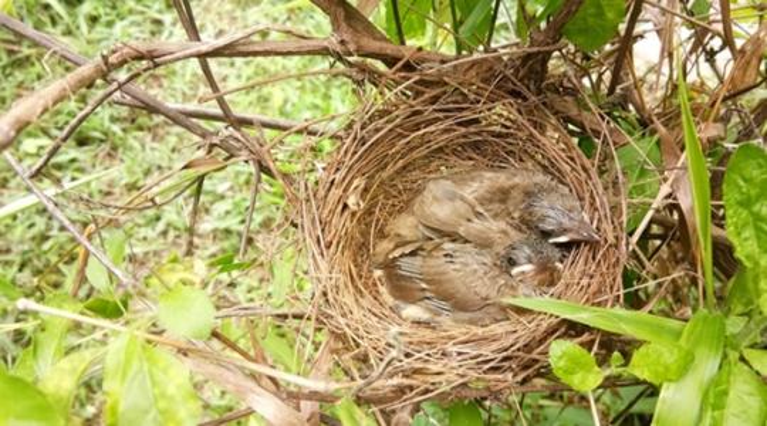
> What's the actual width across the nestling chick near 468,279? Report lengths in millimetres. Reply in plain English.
About 31 mm, judging by the image.
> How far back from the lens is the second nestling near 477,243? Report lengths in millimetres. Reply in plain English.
Looks like 552 mm.
